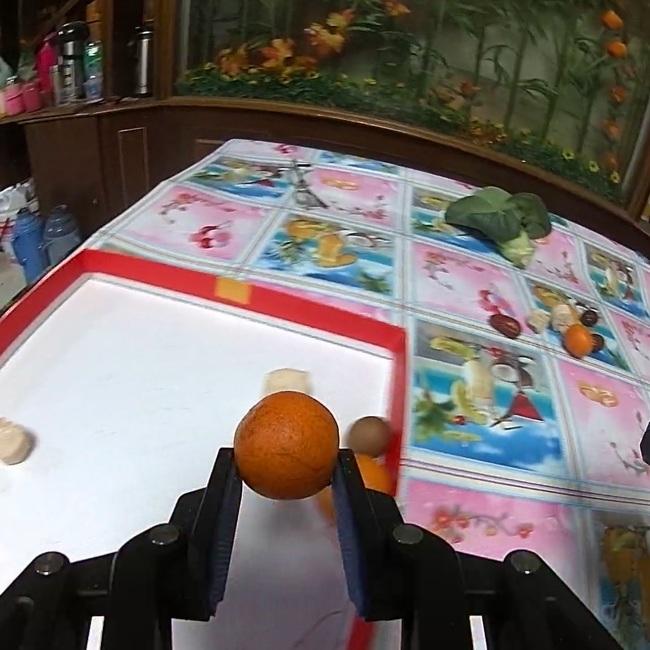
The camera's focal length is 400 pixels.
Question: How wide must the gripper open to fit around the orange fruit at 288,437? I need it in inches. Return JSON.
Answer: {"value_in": 1.2}

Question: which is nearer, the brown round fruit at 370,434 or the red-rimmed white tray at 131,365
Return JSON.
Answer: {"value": "brown round fruit"}

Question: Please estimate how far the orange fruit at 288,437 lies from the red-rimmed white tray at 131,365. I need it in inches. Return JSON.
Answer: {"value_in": 6.2}

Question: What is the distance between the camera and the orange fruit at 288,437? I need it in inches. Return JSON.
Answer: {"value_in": 4.0}

